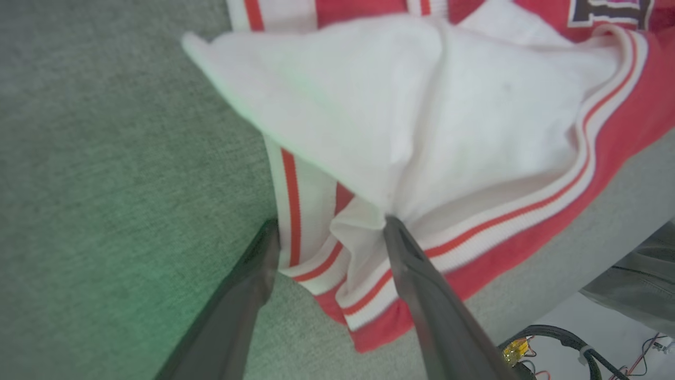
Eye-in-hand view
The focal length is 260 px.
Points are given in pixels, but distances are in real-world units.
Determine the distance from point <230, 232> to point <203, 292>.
Somewhere around 2.5 centimeters.
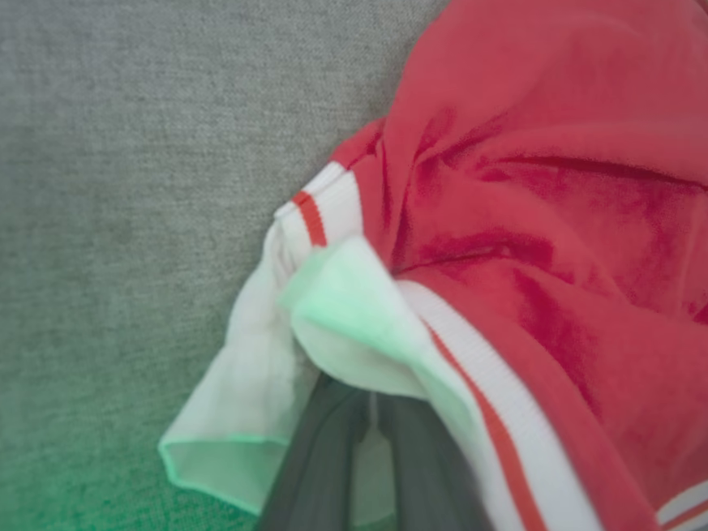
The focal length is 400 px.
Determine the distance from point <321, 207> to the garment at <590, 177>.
Somewhere around 9.2 centimeters.
